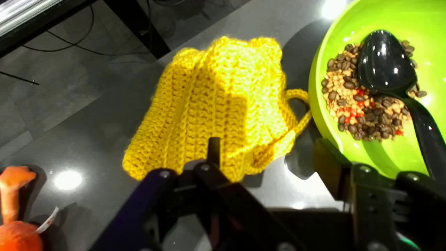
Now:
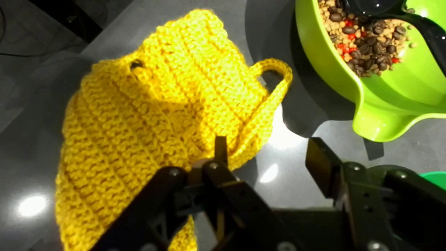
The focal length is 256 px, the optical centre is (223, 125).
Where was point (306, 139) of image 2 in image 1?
[303, 181]
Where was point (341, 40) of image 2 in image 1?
[350, 105]
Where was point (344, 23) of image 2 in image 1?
[356, 91]
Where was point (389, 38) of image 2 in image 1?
[397, 112]
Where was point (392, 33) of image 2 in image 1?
[401, 109]
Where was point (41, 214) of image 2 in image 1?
[82, 185]
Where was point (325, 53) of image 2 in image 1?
[322, 115]
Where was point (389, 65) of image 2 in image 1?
[391, 135]
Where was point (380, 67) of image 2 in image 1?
[382, 136]
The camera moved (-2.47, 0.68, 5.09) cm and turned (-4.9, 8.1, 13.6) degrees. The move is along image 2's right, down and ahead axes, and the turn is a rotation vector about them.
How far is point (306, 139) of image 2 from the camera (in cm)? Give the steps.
Match in image 1: (303, 181)
Lens distortion: small
Without the rotation = (303, 181) rotated by (4.9, -8.1, -13.6) degrees = (272, 142)
Parallax in x = 272 − 306 = -34 px
Pixels from centre = 272 − 223 = 49 px
Depth = (focal length × move right − pixels from centre × move ahead) ÷ parallax = (256 × (-2.47) − 49 × 5.09) ÷ (-34) = (-632.32 − 249.41) ÷ (-34) = -881.73 ÷ (-34) = 25.9 cm
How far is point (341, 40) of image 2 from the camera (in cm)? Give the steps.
Match in image 1: (350, 105)
Lens distortion: small
Without the rotation = (350, 105) rotated by (4.9, -8.1, -13.6) degrees = (299, 61)
Parallax in x = 299 − 341 = -42 px
Pixels from centre = 299 − 223 = 76 px
Depth = (focal length × move right − pixels from centre × move ahead) ÷ parallax = (256 × (-2.47) − 76 × 5.09) ÷ (-42) = (-632.32 − 386.84) ÷ (-42) = -1019.16 ÷ (-42) = 24.3 cm
